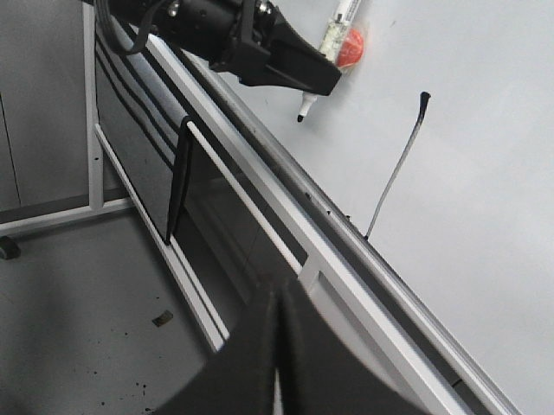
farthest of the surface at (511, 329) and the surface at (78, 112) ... surface at (78, 112)
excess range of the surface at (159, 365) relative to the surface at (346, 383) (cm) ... 100
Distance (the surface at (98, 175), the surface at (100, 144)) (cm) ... 12
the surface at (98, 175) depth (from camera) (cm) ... 118
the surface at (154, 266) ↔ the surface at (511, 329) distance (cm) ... 113
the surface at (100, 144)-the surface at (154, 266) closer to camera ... surface at (100, 144)
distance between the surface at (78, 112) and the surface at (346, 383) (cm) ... 111
